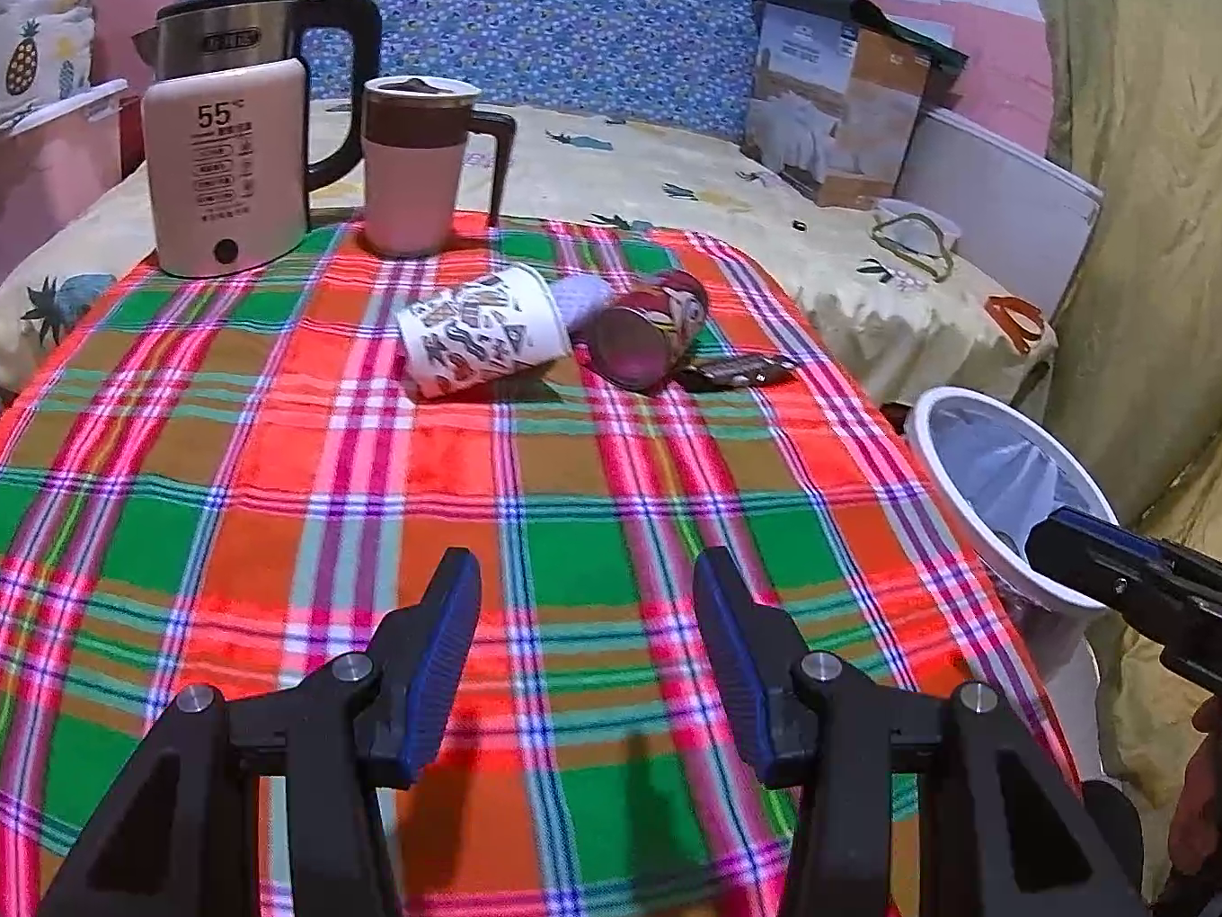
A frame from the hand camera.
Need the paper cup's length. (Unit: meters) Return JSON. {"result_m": 0.079}
